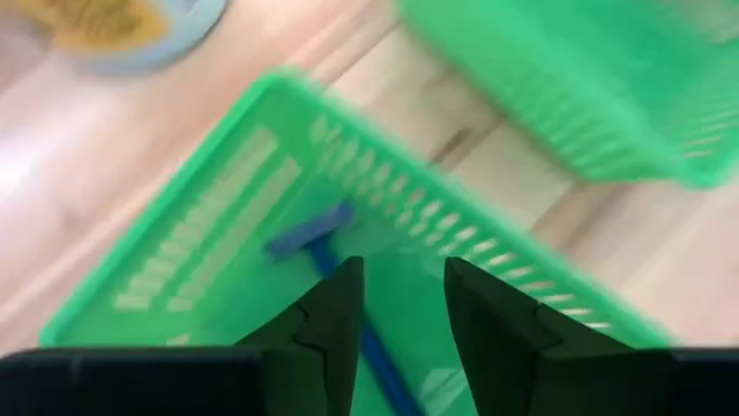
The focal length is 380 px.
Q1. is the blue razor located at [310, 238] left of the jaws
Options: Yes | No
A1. Yes

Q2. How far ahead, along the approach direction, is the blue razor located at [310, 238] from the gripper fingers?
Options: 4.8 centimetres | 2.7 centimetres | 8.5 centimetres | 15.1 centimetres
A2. 4.8 centimetres

